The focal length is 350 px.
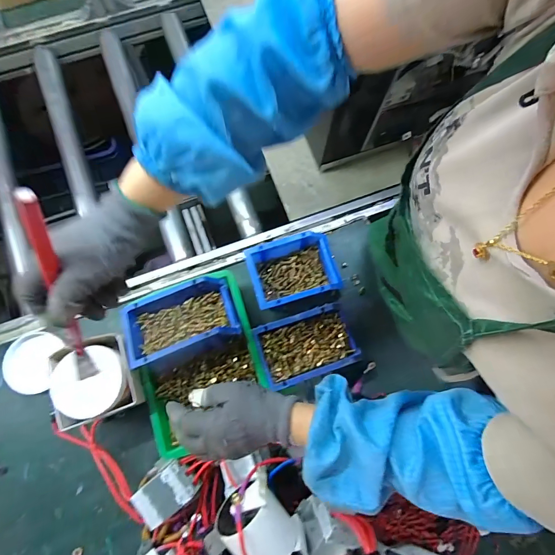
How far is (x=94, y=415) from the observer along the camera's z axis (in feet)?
1.551

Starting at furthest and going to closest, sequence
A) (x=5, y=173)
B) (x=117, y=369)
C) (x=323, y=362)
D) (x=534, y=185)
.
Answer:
1. (x=5, y=173)
2. (x=323, y=362)
3. (x=117, y=369)
4. (x=534, y=185)

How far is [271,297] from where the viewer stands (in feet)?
2.034

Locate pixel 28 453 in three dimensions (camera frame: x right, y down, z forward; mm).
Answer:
(-401, 284, 561)

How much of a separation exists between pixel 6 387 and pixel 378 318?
64.1 centimetres

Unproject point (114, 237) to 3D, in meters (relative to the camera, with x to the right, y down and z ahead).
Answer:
(-0.137, -0.034, 0.291)

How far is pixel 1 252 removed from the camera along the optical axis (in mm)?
925

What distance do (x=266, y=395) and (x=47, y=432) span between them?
0.428m

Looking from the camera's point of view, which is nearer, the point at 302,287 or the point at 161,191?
the point at 161,191

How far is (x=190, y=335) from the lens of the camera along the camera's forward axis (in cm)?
54.2

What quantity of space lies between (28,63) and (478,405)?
105.7cm

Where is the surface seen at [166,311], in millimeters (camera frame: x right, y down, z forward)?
(-178, 55, 558)

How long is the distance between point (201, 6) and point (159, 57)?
16.5cm

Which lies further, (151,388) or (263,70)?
(151,388)

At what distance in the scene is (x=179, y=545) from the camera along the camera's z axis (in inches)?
19.39

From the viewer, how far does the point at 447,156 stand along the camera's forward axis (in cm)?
25.4

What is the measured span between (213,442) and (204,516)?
0.779 feet

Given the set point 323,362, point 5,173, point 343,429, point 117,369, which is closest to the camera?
point 343,429

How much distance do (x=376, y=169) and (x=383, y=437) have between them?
21.29 inches

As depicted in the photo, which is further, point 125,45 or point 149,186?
point 125,45

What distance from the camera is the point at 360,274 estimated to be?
64.1 centimetres

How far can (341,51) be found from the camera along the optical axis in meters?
0.251

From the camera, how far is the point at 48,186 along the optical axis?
130.3 centimetres
